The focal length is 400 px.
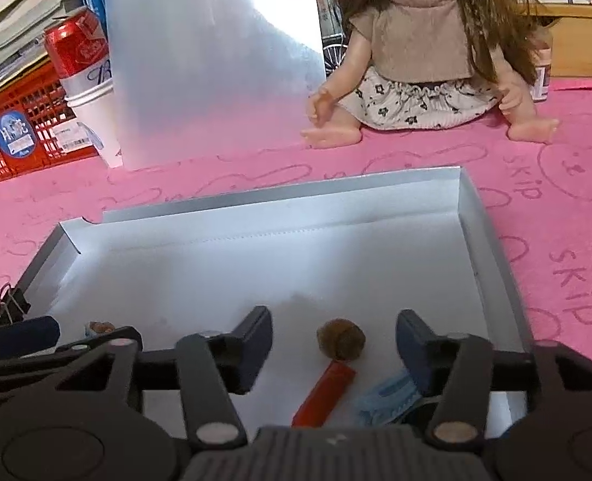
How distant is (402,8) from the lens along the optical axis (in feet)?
0.94

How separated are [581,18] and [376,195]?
321mm

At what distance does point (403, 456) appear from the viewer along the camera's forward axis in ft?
0.17

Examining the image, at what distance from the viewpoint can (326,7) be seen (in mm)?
341

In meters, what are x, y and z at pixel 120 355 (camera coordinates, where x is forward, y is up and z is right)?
(0.083, -0.026, -0.040)

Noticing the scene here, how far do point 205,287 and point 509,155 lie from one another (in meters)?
0.24

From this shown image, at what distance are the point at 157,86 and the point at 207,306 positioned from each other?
25.8cm

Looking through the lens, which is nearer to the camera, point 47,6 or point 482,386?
point 482,386

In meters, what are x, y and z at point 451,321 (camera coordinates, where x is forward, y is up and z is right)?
(0.181, -0.039, 0.073)

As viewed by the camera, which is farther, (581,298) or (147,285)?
(147,285)

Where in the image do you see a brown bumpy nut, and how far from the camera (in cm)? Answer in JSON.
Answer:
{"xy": [340, 339], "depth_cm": 17.6}

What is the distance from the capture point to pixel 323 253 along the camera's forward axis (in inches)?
9.28

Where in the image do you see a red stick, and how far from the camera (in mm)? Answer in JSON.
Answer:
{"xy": [326, 393], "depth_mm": 164}

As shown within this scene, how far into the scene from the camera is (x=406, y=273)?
210 mm

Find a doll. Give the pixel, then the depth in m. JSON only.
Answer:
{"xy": [425, 23], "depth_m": 0.287}

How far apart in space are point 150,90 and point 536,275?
374mm

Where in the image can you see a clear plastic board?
[211,34]

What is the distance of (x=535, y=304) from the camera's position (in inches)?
7.05

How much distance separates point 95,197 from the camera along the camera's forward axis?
38.7cm

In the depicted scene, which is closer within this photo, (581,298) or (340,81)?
(581,298)

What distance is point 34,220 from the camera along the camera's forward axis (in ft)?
1.28
